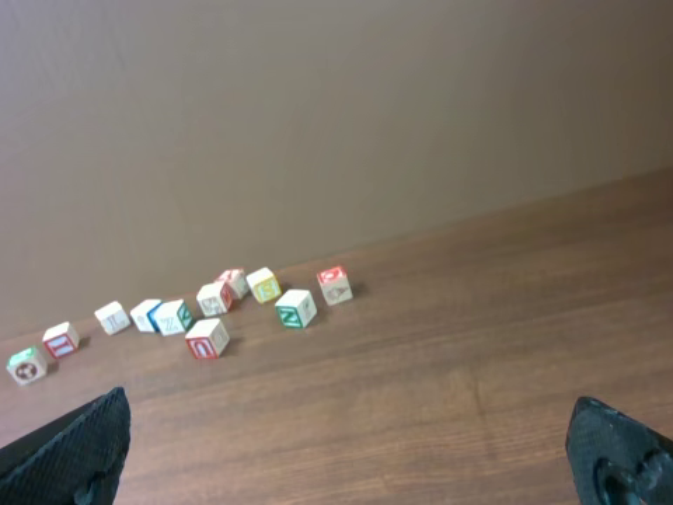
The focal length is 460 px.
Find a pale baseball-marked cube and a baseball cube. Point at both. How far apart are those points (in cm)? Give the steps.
Pale baseball-marked cube: pixel (295, 307), depth ≈ 47.5 cm
Baseball cube: pixel (208, 335), depth ≈ 46.8 cm
Gap in the image plane ≈ 9.3 cm
Depth gap = 47.5 − 46.8 = 0.7 cm
Total distance = √(gap in the image plane² + depth gap²) = √(9.3² + 0.7²) = 9.3 cm
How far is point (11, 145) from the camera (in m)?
0.569
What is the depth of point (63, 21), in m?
0.513
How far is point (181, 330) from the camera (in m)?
0.544
